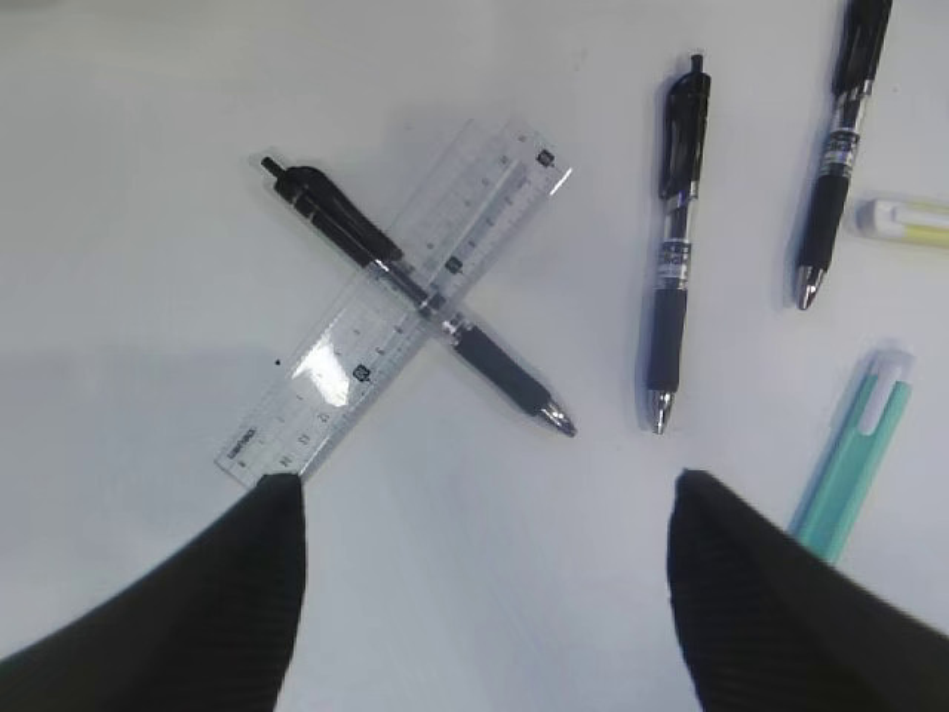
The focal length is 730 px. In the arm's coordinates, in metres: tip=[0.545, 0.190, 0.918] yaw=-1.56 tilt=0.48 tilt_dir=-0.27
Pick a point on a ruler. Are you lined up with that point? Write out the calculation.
Ruler: pixel (490, 181)
Where the gripper would land: (424, 455)
Error right in the image ≈ 0.022 m
Error up in the image ≈ 0.101 m
Image right, in the arm's axes = (cos(yaw), sin(yaw)) = (cos(-1.56), sin(-1.56)) = (0.011, -1.000)
Image up, in the arm's axes = (-sin(yaw), cos(yaw)) = (1.000, 0.011)
Move = error right * image right + error up * image up = 0.022 * (0.011, -1.000) + 0.101 * (1.000, 0.011) = (0.101, -0.021) m
Target = tip + move = (0.545, 0.190) + (0.101, -0.021) = (0.646, 0.169) m
Length of the move = sqrt(0.101^2 + (-0.021)^2) = 0.103 m
Lined up (within 0.02 m)? 0.103 >= 0.02, so no
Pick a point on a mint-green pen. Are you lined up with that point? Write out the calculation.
Mint-green pen: pixel (822, 527)
Where the gripper would land: (424, 455)
Error right in the image ≈ 0.149 m
Error up in the image ≈ -0.025 m
Image right, in the arm's axes = (cos(yaw), sin(yaw)) = (cos(-1.56), sin(-1.56)) = (0.011, -1.000)
Image up, in the arm's axes = (-sin(yaw), cos(yaw)) = (1.000, 0.011)
Move = error right * image right + error up * image up = 0.149 * (0.011, -1.000) + (-0.025) * (1.000, 0.011) = (-0.023, -0.149) m
Target = tip + move = (0.545, 0.190) + (-0.023, -0.149) = (0.522, 0.041) m
Length of the move = sqrt((-0.023)^2 + (-0.149)^2) = 0.151 m
Lined up (within 0.02 m)? 0.151 >= 0.02, so no
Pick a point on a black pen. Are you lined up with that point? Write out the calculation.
Black pen: pixel (687, 103)
Where the gripper would land: (424, 455)
Error right in the image ≈ 0.097 m
Error up in the image ≈ 0.135 m
Image right, in the arm's axes = (cos(yaw), sin(yaw)) = (cos(-1.56), sin(-1.56)) = (0.011, -1.000)
Image up, in the arm's axes = (-sin(yaw), cos(yaw)) = (1.000, 0.011)
Move = error right * image right + error up * image up = 0.097 * (0.011, -1.000) + 0.135 * (1.000, 0.011) = (0.136, -0.096) m
Target = tip + move = (0.545, 0.190) + (0.136, -0.096) = (0.681, 0.094) m
Length of the move = sqrt(0.136^2 + (-0.096)^2) = 0.166 m
Lined up (within 0.02 m)? 0.166 >= 0.02, so no
